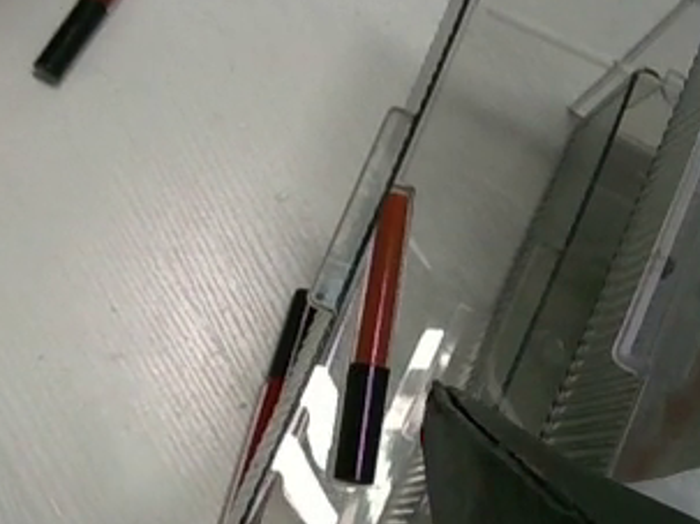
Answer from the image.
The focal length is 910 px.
The z-distance from the camera to the spot at pixel (206, 238) is 14.7 inches.
The camera is separated from the spot at pixel (174, 497) by 13.5 inches.
Taking depth into account, the spot at pixel (396, 492) and the spot at pixel (56, 432) are 5.4 inches apart.
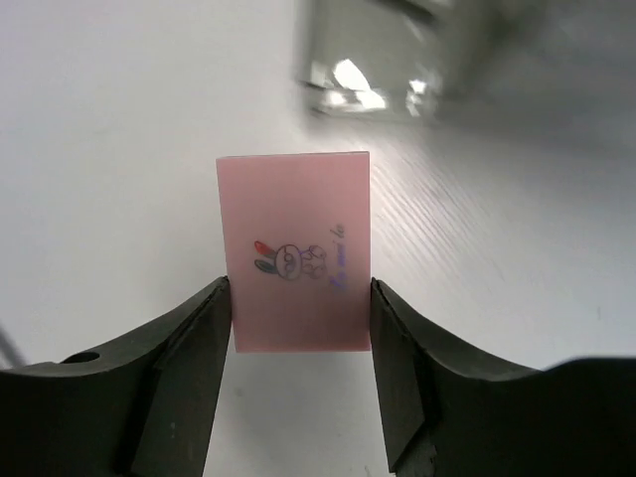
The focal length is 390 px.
The z-distance from the camera to the spot at pixel (361, 135) is 9.4 inches.
The camera is separated from the spot at pixel (361, 16) by 9.2 inches.
Taking depth into account, the spot at pixel (93, 243) and the spot at pixel (133, 50) are 4.9 inches apart.
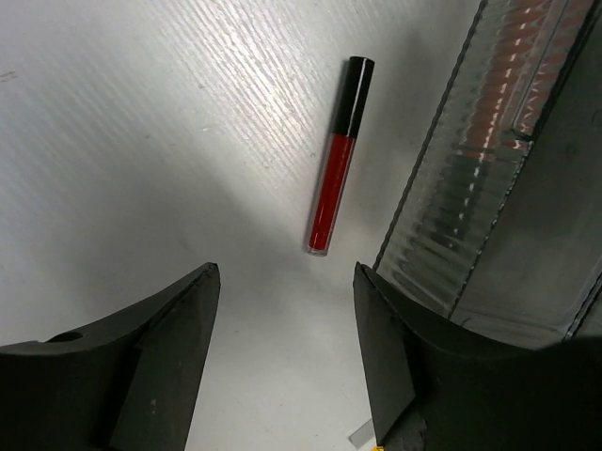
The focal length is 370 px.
The z-distance from the camera to the spot at pixel (95, 185) is 6.8 inches.
The camera is separated from the spot at pixel (310, 241) by 8.0 inches.
Taking depth into account, the spot at pixel (175, 135) and the spot at pixel (192, 290) are 3.6 inches apart.
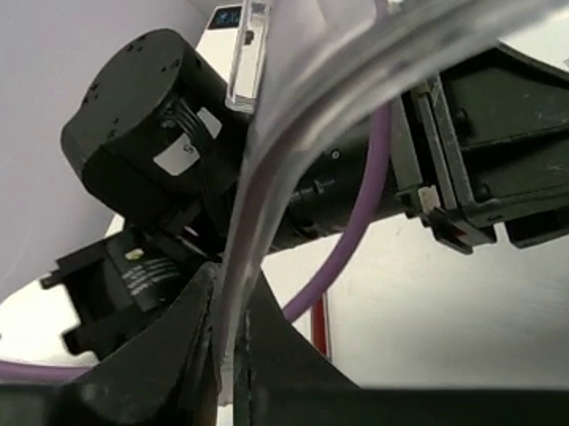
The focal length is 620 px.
The z-distance from the camera to the spot at pixel (444, 292) is 18.4 inches.
The camera is separated from the spot at pixel (568, 98) by 8.7 inches.
Taking depth into account, the spot at pixel (49, 87) and the spot at pixel (176, 108) are 22.2 inches apart.
